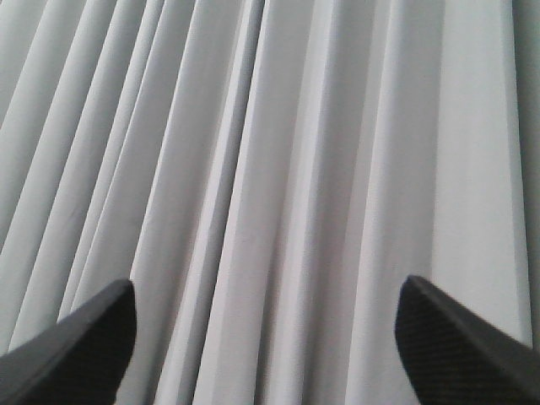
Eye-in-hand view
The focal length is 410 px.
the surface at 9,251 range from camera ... 83.6 cm
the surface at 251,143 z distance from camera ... 72.6 cm
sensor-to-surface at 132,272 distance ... 71.4 cm
